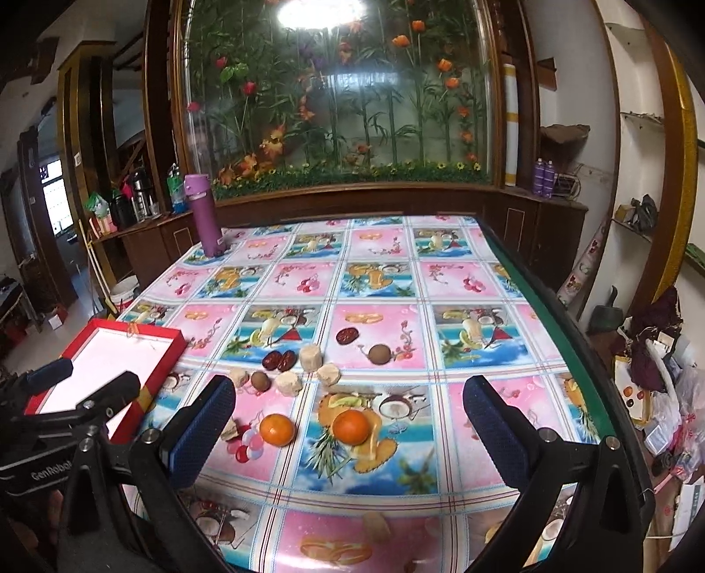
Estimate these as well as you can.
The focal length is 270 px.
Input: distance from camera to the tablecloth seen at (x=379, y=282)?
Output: 45.0 cm
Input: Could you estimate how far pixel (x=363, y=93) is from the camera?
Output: 107.8 cm
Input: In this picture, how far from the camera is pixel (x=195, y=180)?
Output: 51.1 cm
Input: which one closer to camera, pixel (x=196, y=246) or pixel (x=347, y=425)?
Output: pixel (x=347, y=425)
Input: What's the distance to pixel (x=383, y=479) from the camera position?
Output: 18.5 cm
